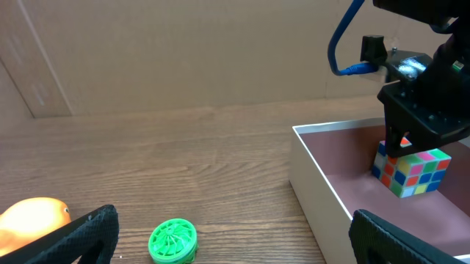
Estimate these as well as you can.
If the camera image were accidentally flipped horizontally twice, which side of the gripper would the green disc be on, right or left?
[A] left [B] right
A
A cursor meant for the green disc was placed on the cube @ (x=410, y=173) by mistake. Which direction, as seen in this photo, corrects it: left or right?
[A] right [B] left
B
